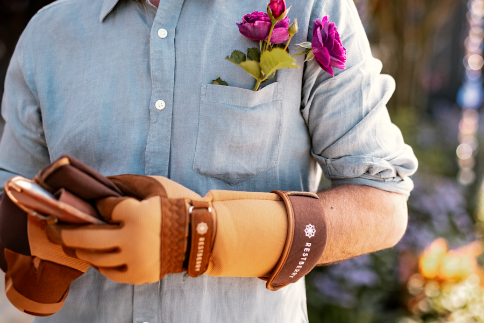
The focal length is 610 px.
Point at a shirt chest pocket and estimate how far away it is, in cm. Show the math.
Pixel: (238, 131)
Edge pixels: (214, 177), (271, 83)
Apparent size = √((271 − 214)² + (177 − 83)²) = 110 px
True size ≈ 16.0 cm
Distance from the camera = focal length × true size / apparent size = 610 × 16.0 / 110 = 88.7 cm
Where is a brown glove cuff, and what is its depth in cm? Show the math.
Pixel: (299, 238)
Edge pixels: (286, 285), (310, 193)
Apparent size = √((310 − 286)² + (285 − 193)²) = 95 px
True size ≈ 12.6 cm
Distance from the camera = focal length × true size / apparent size = 610 × 12.6 / 95 = 80.9 cm
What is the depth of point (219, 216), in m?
0.772
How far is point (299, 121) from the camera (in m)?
0.918
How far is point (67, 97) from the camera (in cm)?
95.0
